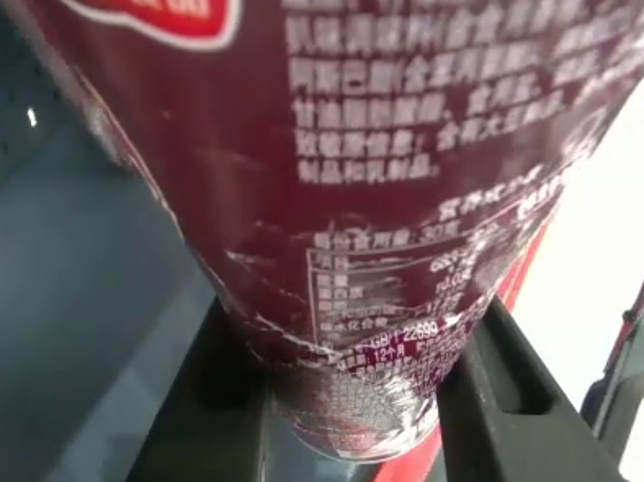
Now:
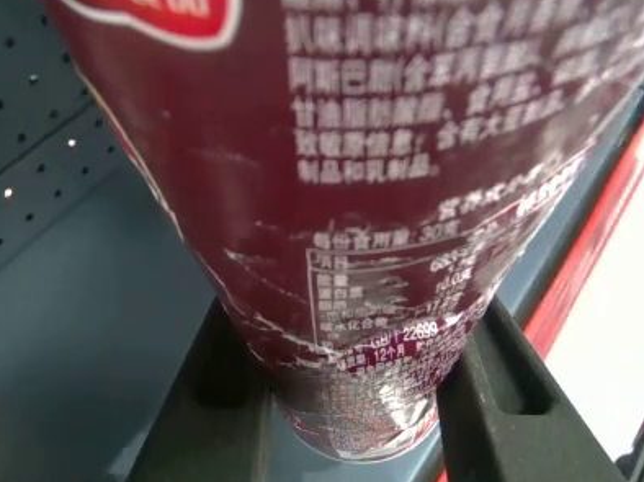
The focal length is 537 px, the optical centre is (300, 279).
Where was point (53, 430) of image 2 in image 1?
out of view
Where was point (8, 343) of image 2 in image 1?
out of view
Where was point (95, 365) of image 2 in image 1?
[38, 353]
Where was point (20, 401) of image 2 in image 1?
out of view
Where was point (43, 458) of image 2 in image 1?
out of view
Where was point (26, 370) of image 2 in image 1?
out of view
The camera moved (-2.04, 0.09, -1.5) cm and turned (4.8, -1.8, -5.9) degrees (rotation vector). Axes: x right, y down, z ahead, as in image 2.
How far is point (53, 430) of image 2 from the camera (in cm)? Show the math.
Match in image 1: out of view, so can't triangulate
Estimated depth ≈ 27.9 cm
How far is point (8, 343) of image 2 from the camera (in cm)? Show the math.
Match in image 1: out of view, so can't triangulate
Estimated depth ≈ 31.0 cm
